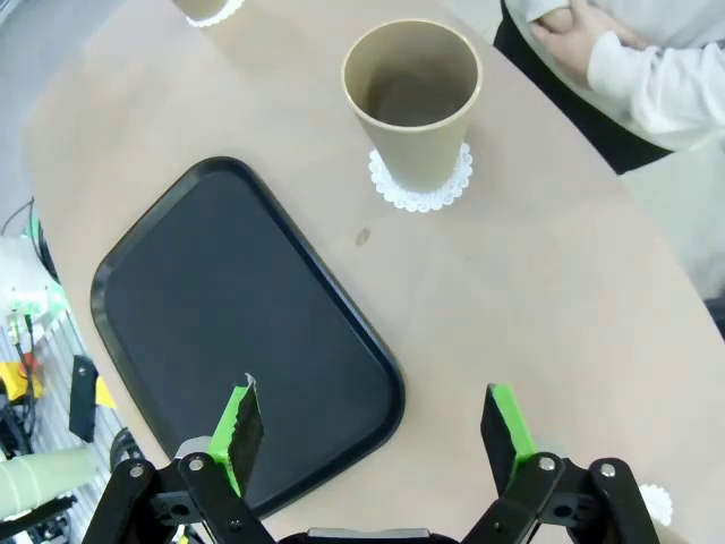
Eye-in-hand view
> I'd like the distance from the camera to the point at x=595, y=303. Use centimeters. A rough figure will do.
~34 cm
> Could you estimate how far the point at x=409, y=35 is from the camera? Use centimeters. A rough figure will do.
~24 cm
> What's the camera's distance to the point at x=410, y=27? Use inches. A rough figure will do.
~9 in
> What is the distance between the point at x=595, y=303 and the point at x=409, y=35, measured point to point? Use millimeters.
~278 mm
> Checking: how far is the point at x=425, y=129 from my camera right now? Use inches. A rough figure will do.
~9 in
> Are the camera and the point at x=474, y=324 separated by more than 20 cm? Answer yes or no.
yes
